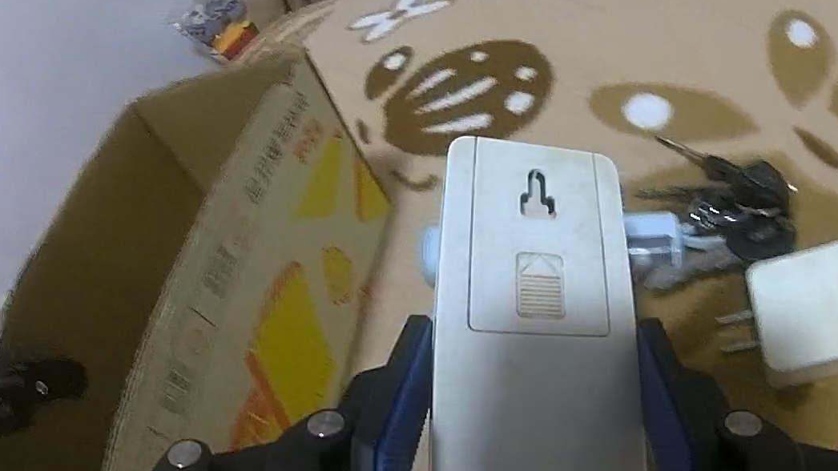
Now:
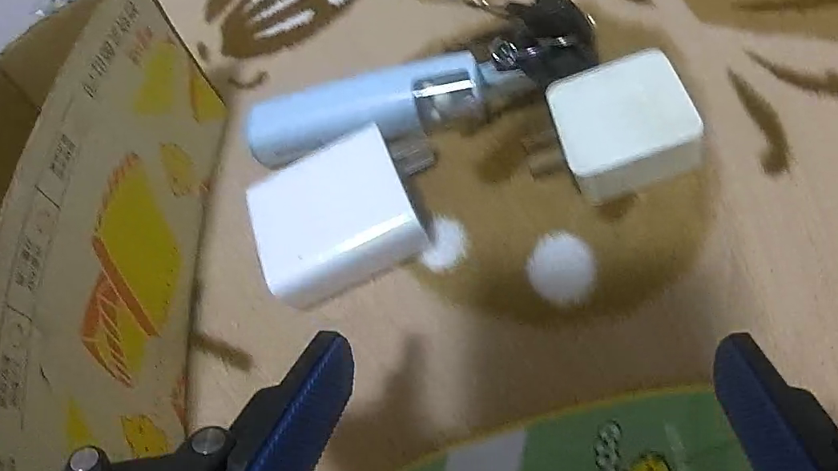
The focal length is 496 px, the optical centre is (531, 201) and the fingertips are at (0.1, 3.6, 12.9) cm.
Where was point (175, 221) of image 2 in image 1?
[331, 331]
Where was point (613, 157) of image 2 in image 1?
[807, 355]
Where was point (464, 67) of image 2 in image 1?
[667, 232]
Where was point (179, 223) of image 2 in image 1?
[335, 333]
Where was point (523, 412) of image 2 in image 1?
out of view
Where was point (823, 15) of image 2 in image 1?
out of view
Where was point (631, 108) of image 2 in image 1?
[828, 303]
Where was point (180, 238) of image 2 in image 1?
[335, 347]
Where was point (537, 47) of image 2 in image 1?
[737, 214]
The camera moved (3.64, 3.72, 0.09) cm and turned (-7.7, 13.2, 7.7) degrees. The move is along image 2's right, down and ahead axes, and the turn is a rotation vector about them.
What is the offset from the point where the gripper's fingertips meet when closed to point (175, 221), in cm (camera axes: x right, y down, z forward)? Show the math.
Same point in image 1: (331, 331)
Lens distortion: too large to triangulate
Depth by eye ~ 18.4 cm
Right of the camera ~ -16.4 cm
Down from the camera ~ 0.9 cm
From the fingertips = (right, down, depth) - fingertips = (-16.4, 0.9, 18.4) - (0.1, 3.6, 12.9) = (-16.5, -2.7, 5.5) cm
Is that point where the fingertips would close? no
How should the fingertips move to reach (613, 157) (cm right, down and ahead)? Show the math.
Same point in image 1: (807, 355)
Lens distortion: too large to triangulate
Depth by eye ~ 17.2 cm
Right of the camera = (x - centre x) * depth / focal length = (613 - 531) * 17.2 / 496 = 2.8 cm
Down from the camera = (y - centre y) * depth / focal length = (157 - 201) * 17.2 / 496 = -1.5 cm
From the fingertips = (right, down, depth) - fingertips = (2.8, -1.5, 17.2) - (0.1, 3.6, 12.9) = (2.7, -5.1, 4.3) cm
Is that point where the fingertips would close? no
